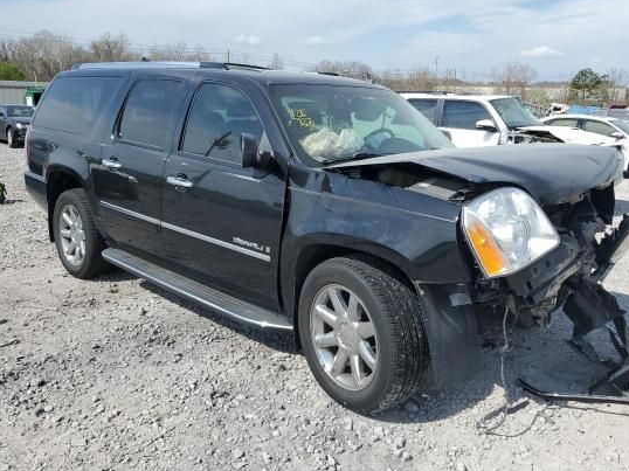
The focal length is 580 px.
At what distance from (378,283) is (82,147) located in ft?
10.7

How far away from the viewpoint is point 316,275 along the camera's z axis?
10.6ft

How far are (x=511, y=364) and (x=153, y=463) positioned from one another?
228 cm

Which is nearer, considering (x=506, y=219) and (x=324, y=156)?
(x=506, y=219)

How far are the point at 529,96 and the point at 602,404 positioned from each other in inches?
1564

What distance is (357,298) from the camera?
121 inches

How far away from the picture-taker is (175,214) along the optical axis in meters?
4.11

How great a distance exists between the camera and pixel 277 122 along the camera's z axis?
11.7 feet

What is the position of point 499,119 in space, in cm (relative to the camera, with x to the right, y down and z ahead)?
(306, -191, 955)

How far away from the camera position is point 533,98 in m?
39.1

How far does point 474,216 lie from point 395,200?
1.40 ft

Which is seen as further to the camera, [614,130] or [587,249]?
[614,130]

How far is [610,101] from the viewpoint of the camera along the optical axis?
134 feet

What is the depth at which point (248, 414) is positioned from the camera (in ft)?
10.7

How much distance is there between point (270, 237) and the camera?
347 cm

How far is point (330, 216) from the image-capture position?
10.3 feet

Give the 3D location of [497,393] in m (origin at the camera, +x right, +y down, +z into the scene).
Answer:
(1.09, 0.94, 3.44)

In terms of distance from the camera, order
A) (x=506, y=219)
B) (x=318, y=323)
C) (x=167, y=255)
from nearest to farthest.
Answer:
(x=506, y=219) → (x=318, y=323) → (x=167, y=255)

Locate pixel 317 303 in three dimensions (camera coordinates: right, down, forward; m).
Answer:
(0.02, 0.38, 3.30)

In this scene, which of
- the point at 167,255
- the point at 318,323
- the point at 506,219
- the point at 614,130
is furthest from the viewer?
the point at 614,130

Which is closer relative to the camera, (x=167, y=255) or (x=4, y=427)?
(x=4, y=427)

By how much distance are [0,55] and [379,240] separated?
67.4 meters

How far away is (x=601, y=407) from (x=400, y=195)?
170cm
